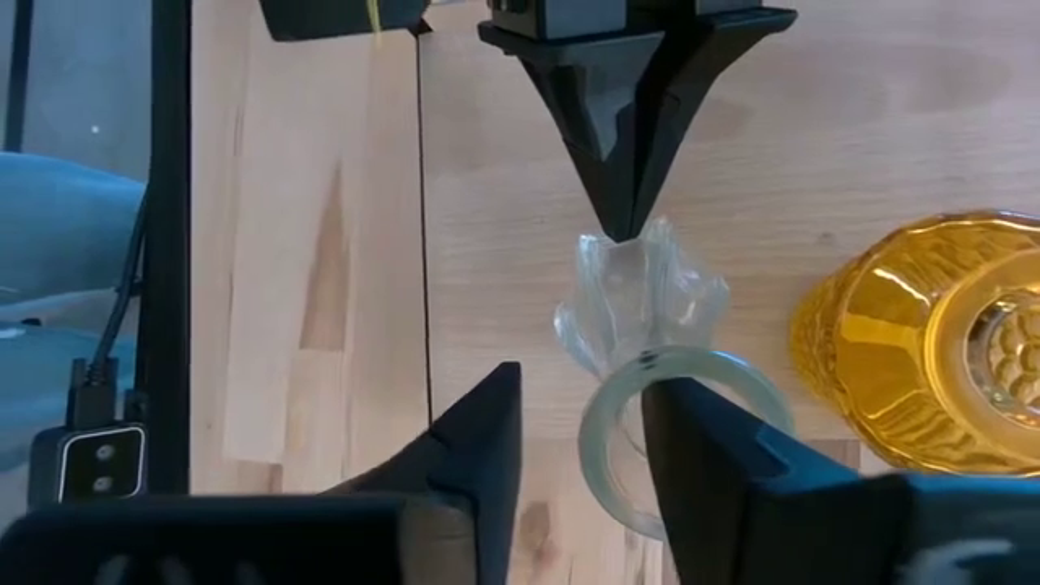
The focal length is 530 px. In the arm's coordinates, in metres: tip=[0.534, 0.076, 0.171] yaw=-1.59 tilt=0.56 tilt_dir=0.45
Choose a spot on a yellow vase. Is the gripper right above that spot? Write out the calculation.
Yellow vase: pixel (915, 327)
Spot straight below the gripper: (640, 373)
Gap right in the image ≈ 0.074 m
Gap up in the image ≈ 0.012 m
Image right, in the arm's axes = (cos(yaw), sin(yaw)) = (cos(-1.59), sin(-1.59)) = (-0.019, -1.000)
Image up, in the arm's axes = (-sin(yaw), cos(yaw)) = (1.000, -0.019)
Move = gap right × image right + gap up × image up = 0.074 × (-0.019, -1.000) + 0.012 × (1.000, -0.019) = (0.011, -0.074) m
Target = tip + move = (0.534, 0.076) + (0.011, -0.074) = (0.545, 0.002) m
Distance to move = √(0.011² + (-0.074)²) = 0.075 m
Lined up (within 0.02 m)? 0.075 ≥ 0.02, so no
